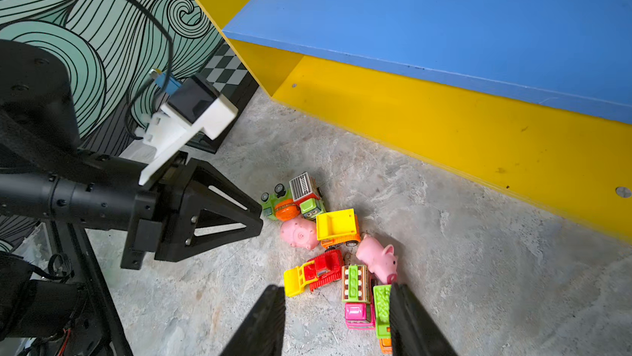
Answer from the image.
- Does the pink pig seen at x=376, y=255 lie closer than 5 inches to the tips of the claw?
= No.
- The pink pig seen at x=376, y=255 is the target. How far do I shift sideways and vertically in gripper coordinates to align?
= Right by 1.6 inches; down by 4.1 inches.
